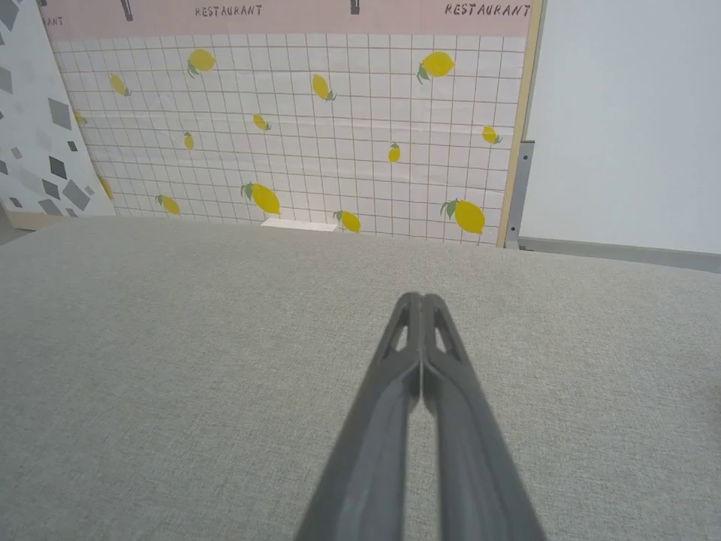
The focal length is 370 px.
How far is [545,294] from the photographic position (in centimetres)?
36.3

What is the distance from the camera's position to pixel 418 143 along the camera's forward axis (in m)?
0.90

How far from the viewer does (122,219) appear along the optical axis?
629mm

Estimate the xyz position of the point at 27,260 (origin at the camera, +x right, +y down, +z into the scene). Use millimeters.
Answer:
(-418, -13, 511)

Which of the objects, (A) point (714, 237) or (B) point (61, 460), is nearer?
(B) point (61, 460)

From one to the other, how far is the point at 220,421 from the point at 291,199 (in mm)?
893

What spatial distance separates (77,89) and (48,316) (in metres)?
1.05

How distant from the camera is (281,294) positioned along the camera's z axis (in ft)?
1.27

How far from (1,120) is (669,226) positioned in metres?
2.07

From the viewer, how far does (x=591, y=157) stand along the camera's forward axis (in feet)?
2.96

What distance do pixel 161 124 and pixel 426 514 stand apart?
3.953 ft

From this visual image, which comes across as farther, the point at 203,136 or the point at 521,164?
the point at 203,136

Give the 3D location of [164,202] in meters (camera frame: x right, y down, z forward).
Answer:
(-0.615, -0.216, 1.259)

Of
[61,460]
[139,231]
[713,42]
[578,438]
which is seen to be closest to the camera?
[578,438]

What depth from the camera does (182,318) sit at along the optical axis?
367mm

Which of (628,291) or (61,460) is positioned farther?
(628,291)

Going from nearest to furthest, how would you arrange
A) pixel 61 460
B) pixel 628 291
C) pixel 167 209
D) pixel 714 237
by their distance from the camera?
pixel 61 460, pixel 628 291, pixel 714 237, pixel 167 209

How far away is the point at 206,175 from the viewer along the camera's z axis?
114.9 cm

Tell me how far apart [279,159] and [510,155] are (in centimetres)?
60.5

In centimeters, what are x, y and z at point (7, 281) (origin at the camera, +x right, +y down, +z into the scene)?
(-40.3, 1.2, 46.4)

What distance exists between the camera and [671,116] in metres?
0.80

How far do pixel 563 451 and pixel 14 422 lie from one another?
38.1 centimetres

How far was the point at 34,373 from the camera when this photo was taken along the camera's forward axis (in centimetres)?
32.4
